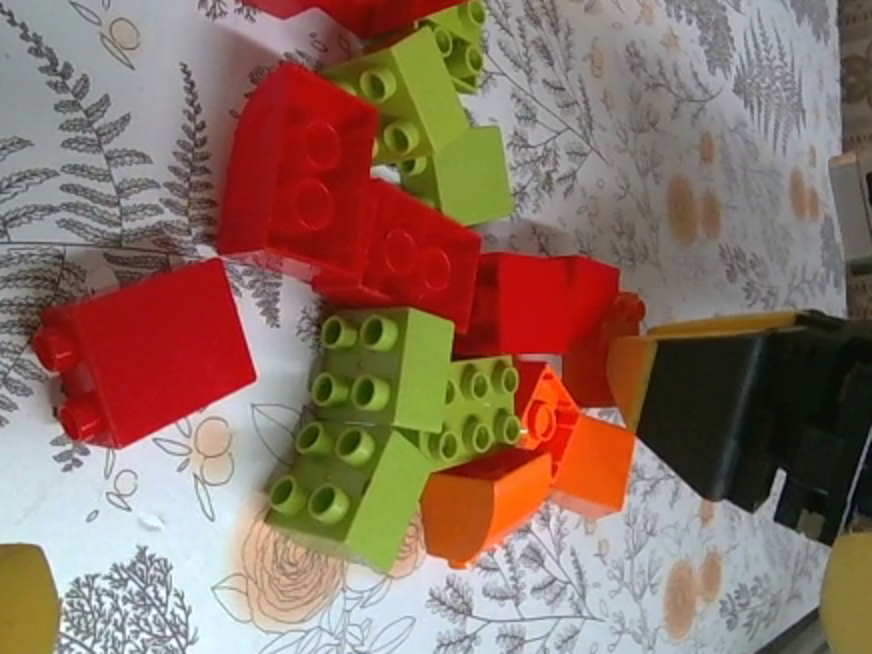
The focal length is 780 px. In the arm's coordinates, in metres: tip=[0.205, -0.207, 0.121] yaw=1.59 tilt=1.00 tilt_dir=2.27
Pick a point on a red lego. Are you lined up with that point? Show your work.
Red lego: pixel (149, 353)
Where the gripper would land, going straight down: (42, 491)
Offset right in the image: about 0.015 m
Offset up in the image: about 0.029 m
Image right, in the arm's axes = (cos(yaw), sin(yaw)) = (cos(1.59), sin(1.59)) = (-0.019, 1.000)
Image up, in the arm's axes = (-sin(yaw), cos(yaw)) = (-1.000, -0.019)
Move = offset right * image right + offset up * image up = 0.015 * (-0.019, 1.000) + 0.029 * (-1.000, -0.019) = (-0.029, 0.014) m
Goal = tip + move = (0.205, -0.207) + (-0.029, 0.014) = (0.176, -0.193) m
Distance to move = sqrt((-0.029)^2 + 0.014^2) = 0.032 m
Lined up (within 0.02 m)? 0.032 >= 0.02, so no
